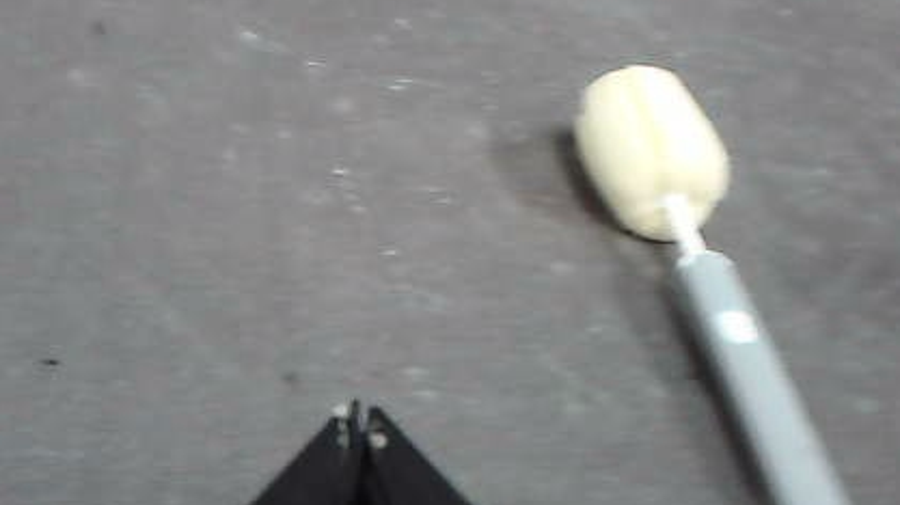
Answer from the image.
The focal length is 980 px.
Prompt: is the brush at column 732, row 342 on the gripper's right side
(Y/N)
Response: Y

Prompt: how far till the fingertips are even with the brush at column 732, row 342
Roughly is fine. Tell me briefly.
Response: I'd say 20 cm.

